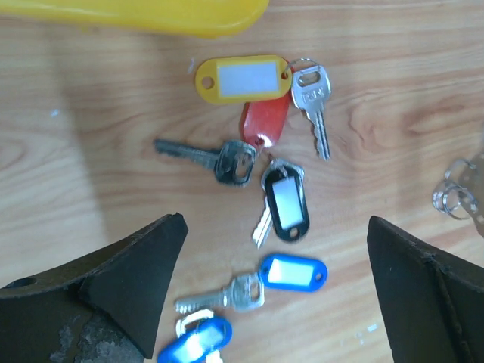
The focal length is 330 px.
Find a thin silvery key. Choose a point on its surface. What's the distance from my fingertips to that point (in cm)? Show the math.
Where the fingertips would meet: at (272, 223), depth ~ 14.9 cm
Thin silvery key: at (237, 296), depth ~ 19.7 cm
Forward = object depth - fingertip depth = 19.7 - 14.9 = 4.8 cm
Right of the fingertips ~ -2.2 cm
Down from the fingertips ~ 5.0 cm
Distance = sqrt(forward**2 + right**2 + down**2) = sqrt(4.8**2 + (-2.2)**2 + 5.0**2) = 7.3 cm
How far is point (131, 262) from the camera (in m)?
0.096
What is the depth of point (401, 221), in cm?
22.8
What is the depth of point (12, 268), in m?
0.154
